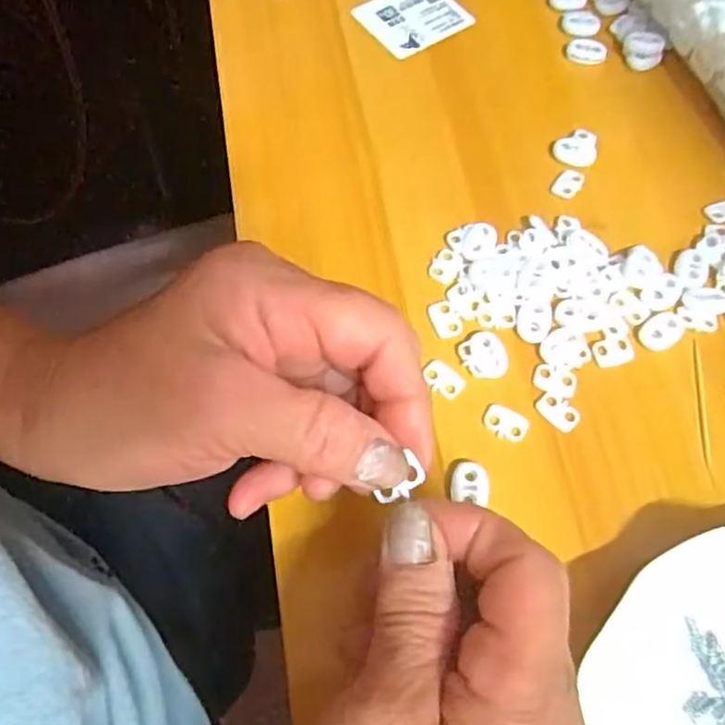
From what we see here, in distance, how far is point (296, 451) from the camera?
0.634 feet

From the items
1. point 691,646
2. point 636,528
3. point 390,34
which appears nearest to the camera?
point 691,646

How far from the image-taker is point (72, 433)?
0.626ft

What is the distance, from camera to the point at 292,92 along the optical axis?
0.441m

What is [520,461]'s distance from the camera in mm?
300

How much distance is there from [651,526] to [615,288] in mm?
113

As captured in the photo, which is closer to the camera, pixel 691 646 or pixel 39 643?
pixel 39 643

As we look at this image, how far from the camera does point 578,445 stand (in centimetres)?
30.5

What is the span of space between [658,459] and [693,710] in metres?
0.098

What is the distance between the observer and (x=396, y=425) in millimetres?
215

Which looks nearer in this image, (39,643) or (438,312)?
(39,643)

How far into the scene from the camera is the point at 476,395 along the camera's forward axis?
311mm

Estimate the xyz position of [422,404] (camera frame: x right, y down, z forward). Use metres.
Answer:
(0.018, 0.013, 0.214)

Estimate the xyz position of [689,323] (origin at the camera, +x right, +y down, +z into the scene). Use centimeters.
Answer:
(15.4, -1.8, 33.4)

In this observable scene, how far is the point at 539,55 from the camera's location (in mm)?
418

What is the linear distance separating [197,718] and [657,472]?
0.729ft

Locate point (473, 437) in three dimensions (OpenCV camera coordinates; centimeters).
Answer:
(4.8, 3.2, 30.4)

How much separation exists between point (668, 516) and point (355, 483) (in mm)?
159

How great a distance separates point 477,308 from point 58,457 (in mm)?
202

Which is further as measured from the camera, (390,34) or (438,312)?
(390,34)

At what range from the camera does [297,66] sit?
1.419 feet

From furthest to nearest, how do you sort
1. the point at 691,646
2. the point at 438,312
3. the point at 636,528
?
1. the point at 438,312
2. the point at 636,528
3. the point at 691,646

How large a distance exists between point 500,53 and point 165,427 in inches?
13.12
